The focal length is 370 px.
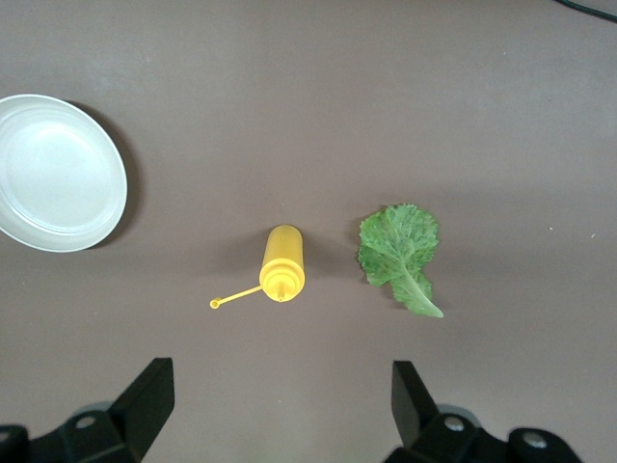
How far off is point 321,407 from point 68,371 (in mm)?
402

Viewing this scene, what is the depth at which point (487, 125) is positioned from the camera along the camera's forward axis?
48.0 cm

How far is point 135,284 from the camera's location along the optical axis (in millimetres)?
538

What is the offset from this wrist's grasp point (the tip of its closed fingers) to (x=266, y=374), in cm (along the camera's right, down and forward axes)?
(-5.8, 16.2, 41.9)

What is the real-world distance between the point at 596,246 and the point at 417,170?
0.286 m

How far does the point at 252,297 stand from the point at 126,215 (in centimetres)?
20.8

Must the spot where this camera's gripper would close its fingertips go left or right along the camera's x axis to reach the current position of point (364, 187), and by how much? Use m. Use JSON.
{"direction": "right", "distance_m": 0.083}

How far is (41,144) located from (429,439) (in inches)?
22.14

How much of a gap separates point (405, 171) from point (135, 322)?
449 mm

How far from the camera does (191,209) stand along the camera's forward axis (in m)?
0.509

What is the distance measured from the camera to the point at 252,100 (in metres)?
0.469

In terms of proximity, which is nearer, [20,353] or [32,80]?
[32,80]

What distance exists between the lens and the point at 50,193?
496mm

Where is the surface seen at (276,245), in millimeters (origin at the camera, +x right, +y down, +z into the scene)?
(-40, 14, 433)

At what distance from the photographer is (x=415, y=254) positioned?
1.685ft

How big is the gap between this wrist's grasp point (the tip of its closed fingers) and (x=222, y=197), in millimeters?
373

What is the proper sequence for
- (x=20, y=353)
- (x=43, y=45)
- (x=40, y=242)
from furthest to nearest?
(x=20, y=353) → (x=40, y=242) → (x=43, y=45)

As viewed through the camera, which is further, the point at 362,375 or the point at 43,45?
the point at 362,375

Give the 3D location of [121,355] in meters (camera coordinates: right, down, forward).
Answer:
(-0.291, 0.189, 0.571)

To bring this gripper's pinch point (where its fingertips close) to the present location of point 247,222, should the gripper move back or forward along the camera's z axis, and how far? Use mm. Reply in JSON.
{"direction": "forward", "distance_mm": 350}

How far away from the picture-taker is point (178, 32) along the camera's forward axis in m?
0.447

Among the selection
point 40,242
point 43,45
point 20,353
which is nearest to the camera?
point 43,45

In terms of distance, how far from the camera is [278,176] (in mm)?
496

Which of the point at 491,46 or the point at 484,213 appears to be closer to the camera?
the point at 491,46

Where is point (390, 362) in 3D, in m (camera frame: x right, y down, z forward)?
(0.125, 0.201, 0.578)

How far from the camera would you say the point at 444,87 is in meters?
0.467

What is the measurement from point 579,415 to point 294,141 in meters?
0.638
